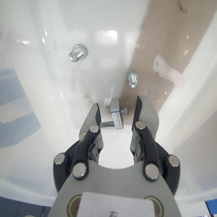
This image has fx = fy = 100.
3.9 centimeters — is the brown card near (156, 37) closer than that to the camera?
no
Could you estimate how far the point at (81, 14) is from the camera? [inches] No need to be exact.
roughly 3 inches
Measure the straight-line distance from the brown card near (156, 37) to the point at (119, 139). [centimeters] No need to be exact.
roughly 17 centimeters
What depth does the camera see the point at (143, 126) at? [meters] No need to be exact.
roughly 0.08 meters
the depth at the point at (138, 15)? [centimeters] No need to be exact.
roughly 7 centimeters
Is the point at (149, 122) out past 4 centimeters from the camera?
yes
